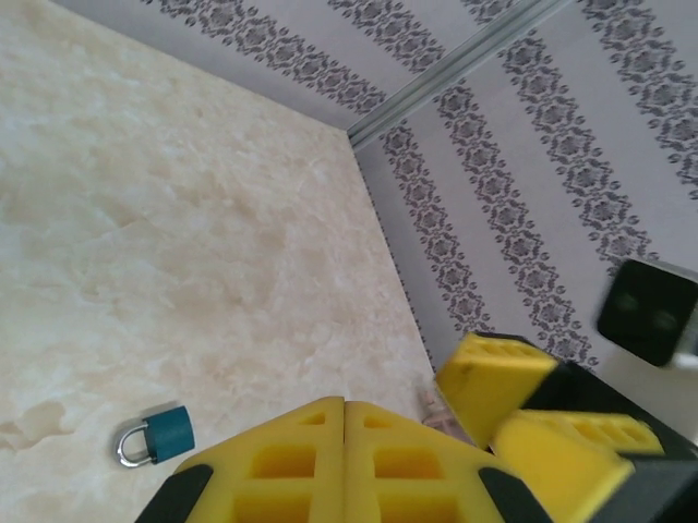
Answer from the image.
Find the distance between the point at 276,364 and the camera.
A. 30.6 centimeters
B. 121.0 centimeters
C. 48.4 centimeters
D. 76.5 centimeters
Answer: C
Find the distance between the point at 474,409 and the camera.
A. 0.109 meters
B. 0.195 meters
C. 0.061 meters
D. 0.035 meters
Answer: B
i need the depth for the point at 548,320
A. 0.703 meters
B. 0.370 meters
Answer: A
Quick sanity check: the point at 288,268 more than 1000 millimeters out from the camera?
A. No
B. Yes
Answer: A
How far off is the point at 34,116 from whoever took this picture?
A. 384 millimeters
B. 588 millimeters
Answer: A
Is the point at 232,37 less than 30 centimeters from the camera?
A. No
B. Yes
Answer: A
